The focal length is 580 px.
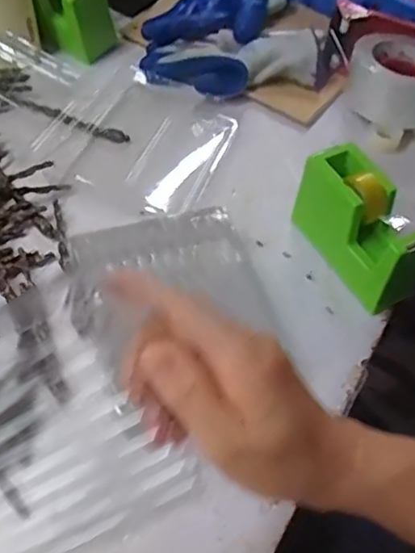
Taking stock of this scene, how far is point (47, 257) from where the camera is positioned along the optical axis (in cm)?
52.4

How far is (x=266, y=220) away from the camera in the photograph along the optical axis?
1.875 ft

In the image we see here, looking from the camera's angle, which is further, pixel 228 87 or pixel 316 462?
pixel 228 87

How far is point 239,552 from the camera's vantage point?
1.228ft

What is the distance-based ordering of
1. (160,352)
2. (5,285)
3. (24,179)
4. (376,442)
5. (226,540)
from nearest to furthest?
1. (160,352)
2. (376,442)
3. (226,540)
4. (5,285)
5. (24,179)

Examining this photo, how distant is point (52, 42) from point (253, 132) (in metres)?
0.254

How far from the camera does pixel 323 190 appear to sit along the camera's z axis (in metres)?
0.525

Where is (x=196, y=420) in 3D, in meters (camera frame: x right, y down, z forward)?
(-0.005, 0.065, 0.254)

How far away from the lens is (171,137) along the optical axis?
2.097 feet

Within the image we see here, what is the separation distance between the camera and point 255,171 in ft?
2.010

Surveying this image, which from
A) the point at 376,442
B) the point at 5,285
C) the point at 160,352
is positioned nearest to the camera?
the point at 160,352

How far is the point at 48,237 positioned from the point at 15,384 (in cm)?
15.9

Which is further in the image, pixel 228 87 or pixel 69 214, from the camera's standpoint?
pixel 228 87

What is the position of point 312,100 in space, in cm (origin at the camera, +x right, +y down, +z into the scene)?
(11.6, -18.7, 68.0)

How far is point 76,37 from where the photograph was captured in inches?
26.88

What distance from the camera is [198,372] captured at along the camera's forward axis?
253 mm

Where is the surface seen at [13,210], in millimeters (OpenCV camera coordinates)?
(-176, -56, 550)

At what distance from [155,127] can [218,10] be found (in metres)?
0.159

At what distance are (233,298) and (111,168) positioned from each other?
0.687 ft

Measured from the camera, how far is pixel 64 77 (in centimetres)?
66.3

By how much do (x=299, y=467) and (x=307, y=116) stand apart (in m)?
0.481

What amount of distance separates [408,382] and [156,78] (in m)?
0.648

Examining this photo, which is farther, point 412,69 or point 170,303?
point 412,69
